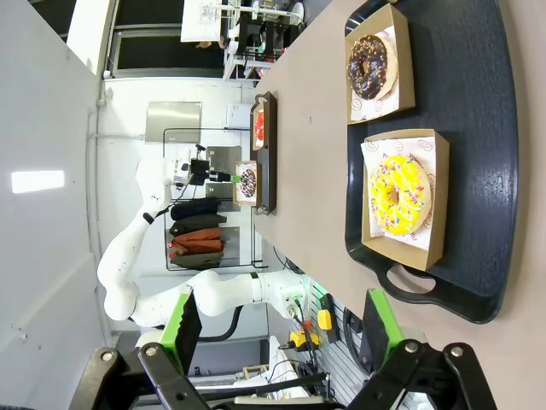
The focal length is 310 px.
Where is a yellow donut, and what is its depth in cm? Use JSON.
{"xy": [401, 200], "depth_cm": 32.9}
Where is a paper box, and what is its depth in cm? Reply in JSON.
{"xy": [240, 198], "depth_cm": 102.7}
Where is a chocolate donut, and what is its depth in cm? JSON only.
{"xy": [368, 68], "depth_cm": 36.9}
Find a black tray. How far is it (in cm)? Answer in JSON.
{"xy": [465, 96], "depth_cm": 25.9}
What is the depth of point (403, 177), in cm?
31.8
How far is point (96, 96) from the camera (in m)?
3.97
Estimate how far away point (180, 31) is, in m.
4.34
